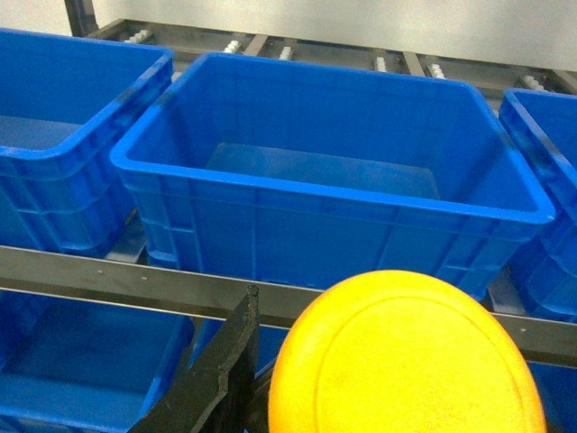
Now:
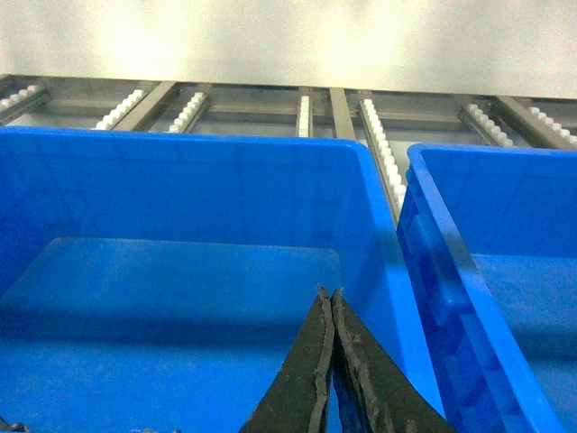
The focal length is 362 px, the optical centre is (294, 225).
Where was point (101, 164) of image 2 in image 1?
[276, 86]
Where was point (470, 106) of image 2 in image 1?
[526, 78]
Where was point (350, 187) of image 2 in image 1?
[456, 117]
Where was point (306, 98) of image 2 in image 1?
[381, 59]
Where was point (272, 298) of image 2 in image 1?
[389, 194]
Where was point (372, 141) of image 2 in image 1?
hidden
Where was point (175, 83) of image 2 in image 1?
[267, 36]
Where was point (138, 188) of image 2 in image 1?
[296, 107]
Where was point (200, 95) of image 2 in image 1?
[288, 49]
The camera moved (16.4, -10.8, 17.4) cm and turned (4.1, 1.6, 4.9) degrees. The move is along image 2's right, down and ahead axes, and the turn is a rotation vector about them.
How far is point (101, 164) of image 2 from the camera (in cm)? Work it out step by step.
Same point in image 1: (276, 86)
Lens distortion: small
With the camera's turn undone = (276, 86) rotated by (-4.1, -1.6, -4.9) degrees = (256, 117)
Shift in x = 256 - 101 = 155 px
Pixels from centre = 256 - 294 = -38 px
Depth = (focal length * move right - pixels from centre * move ahead) / shift = (362 * 16.4 - (-38) * 17.4) / 155 = (5936.8 - (-661.2)) / 155 = 6598 / 155 = 42.6 cm
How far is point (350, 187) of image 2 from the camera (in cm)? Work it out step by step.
Same point in image 1: (456, 117)
Lens distortion: small
With the camera's turn undone = (456, 117) rotated by (-4.1, -1.6, -4.9) degrees = (433, 133)
Shift in x = 433 - 350 = 83 px
Pixels from centre = 433 - 294 = 139 px
Depth = (focal length * move right - pixels from centre * move ahead) / shift = (362 * 16.4 - 139 * 17.4) / 83 = (5936.8 - 2418.6) / 83 = 3518.2 / 83 = 42.4 cm
